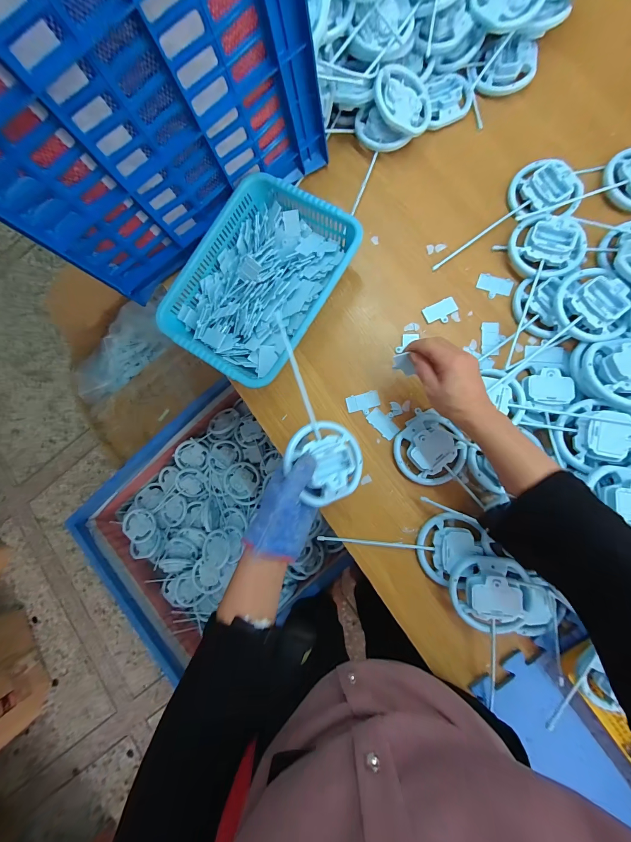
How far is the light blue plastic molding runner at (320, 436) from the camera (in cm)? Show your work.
Endpoints: (277, 320), (363, 468)
Real span: about 21.4 cm
Apparent span = sqrt((363 - 277)^2 + (468 - 320)^2) = 171 px
Focal length: about 320 px
Distance from the camera = focal length * real span / apparent span = 320 * 21.4 / 171 = 40.0 cm
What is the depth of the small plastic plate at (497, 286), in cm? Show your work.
Endpoints: (476, 283), (512, 291)
Real span: about 5.8 cm
Apparent span = sqrt((512 - 476)^2 + (291 - 283)^2) = 37 px
Distance from the camera = focal length * real span / apparent span = 320 * 5.8 / 37 = 50.2 cm
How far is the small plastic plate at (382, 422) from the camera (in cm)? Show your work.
Endpoints: (369, 411), (395, 437)
Real span: about 5.6 cm
Apparent span = sqrt((395 - 369)^2 + (437 - 411)^2) = 37 px
Distance from the camera = focal length * real span / apparent span = 320 * 5.6 / 37 = 48.4 cm
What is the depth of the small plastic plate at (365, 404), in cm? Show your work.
Endpoints: (346, 408), (379, 400)
Real span: about 5.4 cm
Apparent span = sqrt((379 - 346)^2 + (408 - 400)^2) = 34 px
Distance from the camera = focal length * real span / apparent span = 320 * 5.4 / 34 = 50.8 cm
